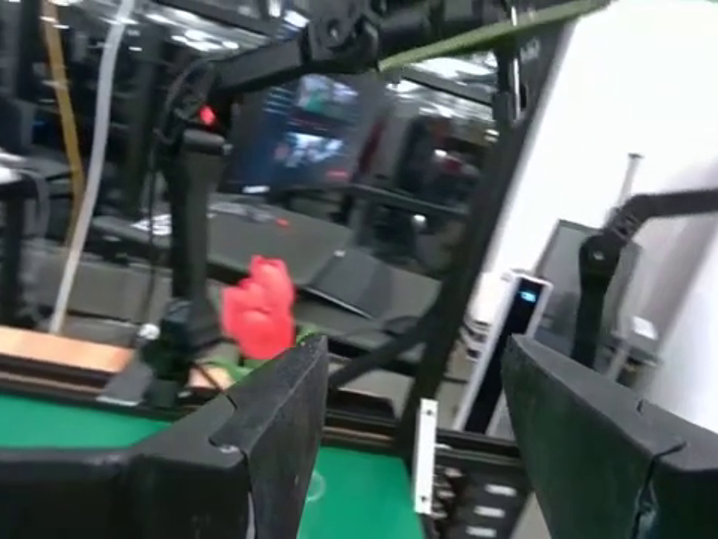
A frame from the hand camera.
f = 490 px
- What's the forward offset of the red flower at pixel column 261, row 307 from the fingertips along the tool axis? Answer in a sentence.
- Counting only the direction the gripper points, the red flower at pixel column 261, row 307 is ahead of the jaw tips by 22.9 cm.
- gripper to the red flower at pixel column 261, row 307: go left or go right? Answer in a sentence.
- Relative to my fingers, the red flower at pixel column 261, row 307 is on my left.
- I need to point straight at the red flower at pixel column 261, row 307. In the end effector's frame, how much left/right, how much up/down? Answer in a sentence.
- In gripper coordinates, pointing the fingers straight at the red flower at pixel column 261, row 307 calls for a shift of 9.3 cm to the left and 8.9 cm down.
